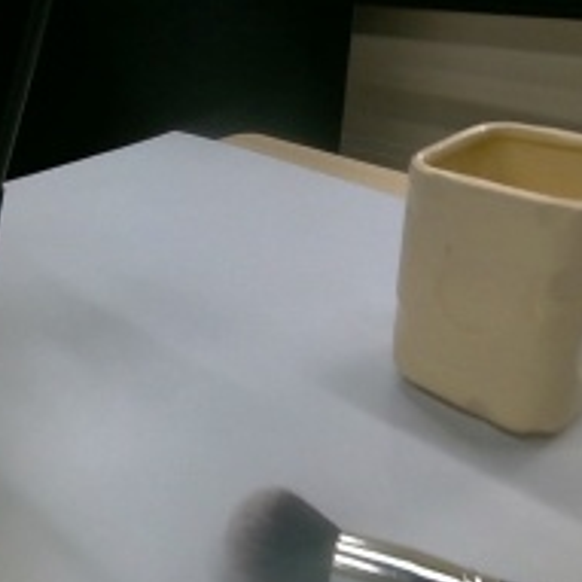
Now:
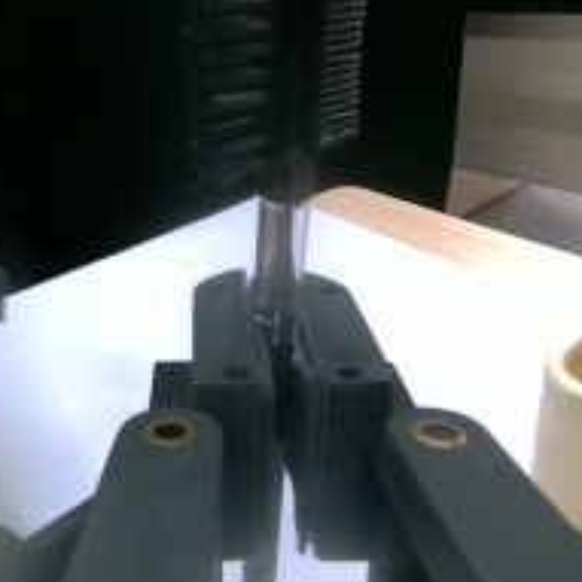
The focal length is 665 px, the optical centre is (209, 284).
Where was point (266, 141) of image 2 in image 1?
moved
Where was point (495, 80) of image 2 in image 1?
[377, 75]
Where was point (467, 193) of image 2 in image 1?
hidden
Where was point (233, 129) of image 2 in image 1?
moved
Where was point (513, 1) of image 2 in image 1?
out of view
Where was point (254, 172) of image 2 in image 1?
moved
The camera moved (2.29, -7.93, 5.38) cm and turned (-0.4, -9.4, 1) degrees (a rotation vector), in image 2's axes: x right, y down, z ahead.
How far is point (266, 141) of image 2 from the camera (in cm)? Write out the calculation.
Match in image 1: it moved, so can't triangulate
Depth ≈ 8.0 cm
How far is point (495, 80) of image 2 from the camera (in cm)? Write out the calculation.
Match in image 1: (377, 75)
Lens distortion: small
Corrected for the turn = (377, 75) rotated by (0.4, 9.4, -1) degrees = (496, 54)
Disparity in y = 54 - 80 = -26 px
Pixels from centre = 54 - 284 = -230 px
Depth = (focal length * move down - pixels from centre * move ahead) / disparity = (665 * (-7.93) - (-230) * 5.38) / (-26) = (-5273.45 - (-1237.4)) / (-26) = -4036.05 / (-26) = 155.2 cm
